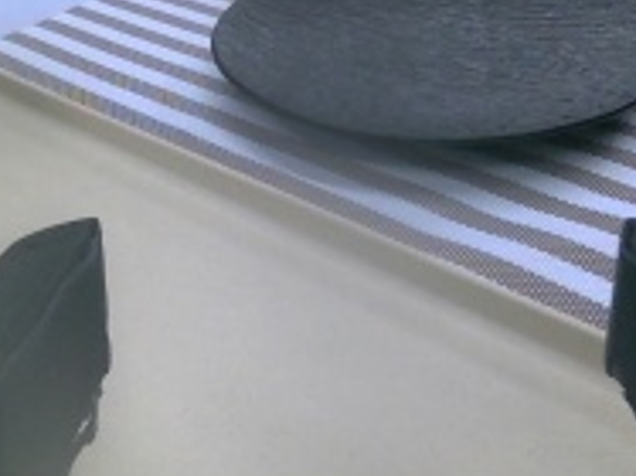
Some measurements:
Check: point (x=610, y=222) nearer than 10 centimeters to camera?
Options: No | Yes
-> No
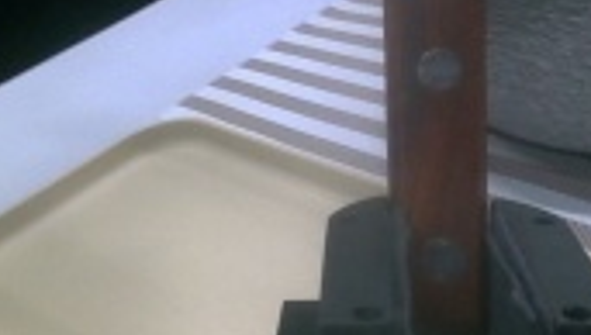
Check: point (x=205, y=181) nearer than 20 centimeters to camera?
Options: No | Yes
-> No
